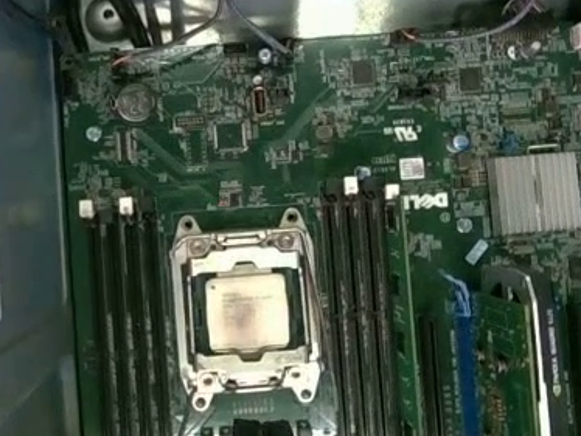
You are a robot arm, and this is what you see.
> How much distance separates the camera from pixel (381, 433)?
approximately 33.5 cm
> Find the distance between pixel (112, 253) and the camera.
approximately 31.8 cm
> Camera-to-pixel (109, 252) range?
approximately 31.8 cm
